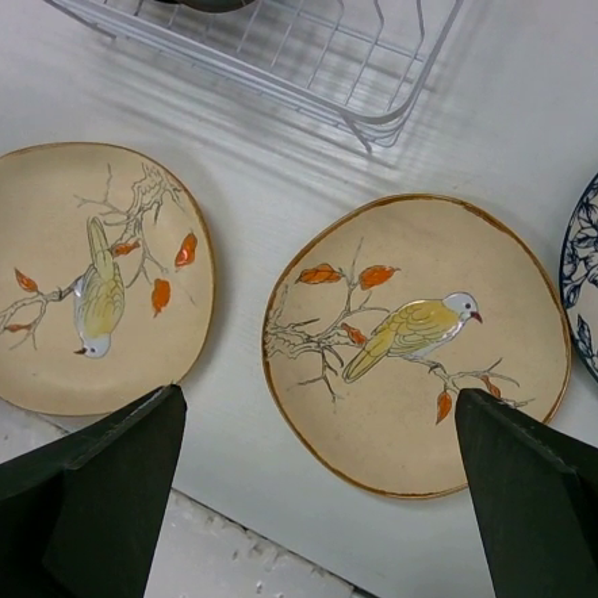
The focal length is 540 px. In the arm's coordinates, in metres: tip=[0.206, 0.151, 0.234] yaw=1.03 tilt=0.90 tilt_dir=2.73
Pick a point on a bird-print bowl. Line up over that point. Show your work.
Bird-print bowl: pixel (417, 303)
Going straight down, the gripper lands at: (376, 363)
Offset right in the image ≈ 0.028 m
Offset up in the image ≈ 0.040 m
Image right, in the arm's axes = (cos(yaw), sin(yaw)) = (cos(1.03), sin(1.03)) = (0.515, 0.857)
Image up, in the arm's axes = (-sin(yaw), cos(yaw)) = (-0.857, 0.515)
Move = offset right × image right + offset up × image up = 0.028 × (0.515, 0.857) + 0.040 × (-0.857, 0.515) = (-0.020, 0.045) m
New position = tip + move = (0.206, 0.151) + (-0.020, 0.045) = (0.186, 0.196) m
Length of the move = √((-0.020)² + 0.045²) = 0.049 m
Lined up to begin with (within 0.02 m)? 0.049 ≥ 0.02, so no
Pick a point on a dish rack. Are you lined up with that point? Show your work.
Dish rack: pixel (344, 61)
Going straight down, the gripper lands at: (376, 363)
Offset right in the image ≈ -0.022 m
Offset up in the image ≈ 0.220 m
Image right, in the arm's axes = (cos(yaw), sin(yaw)) = (cos(1.03), sin(1.03)) = (0.515, 0.857)
Image up, in the arm's axes = (-sin(yaw), cos(yaw)) = (-0.857, 0.515)
Move = offset right × image right + offset up × image up = -0.022 × (0.515, 0.857) + 0.220 × (-0.857, 0.515) = (-0.200, 0.094) m
New position = tip + move = (0.206, 0.151) + (-0.200, 0.094) = (0.006, 0.245) m
Length of the move = √((-0.200)² + 0.094²) = 0.221 m
Lined up (within 0.02 m)? 0.221 ≥ 0.02, so no
